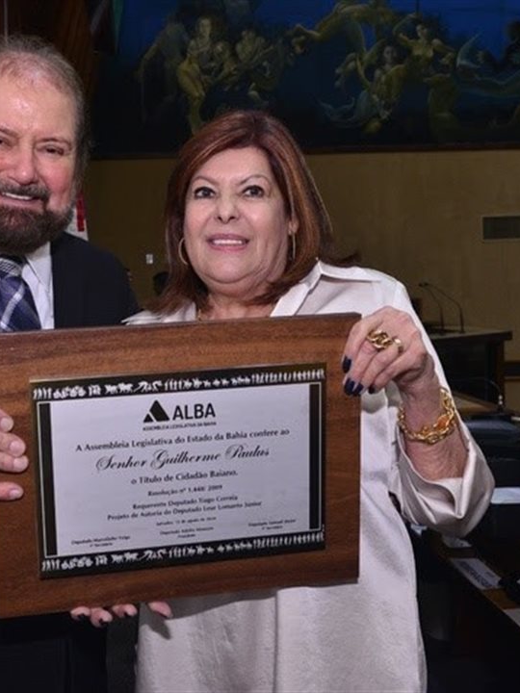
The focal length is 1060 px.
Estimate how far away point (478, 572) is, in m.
3.646
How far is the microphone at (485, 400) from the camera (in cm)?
417.2
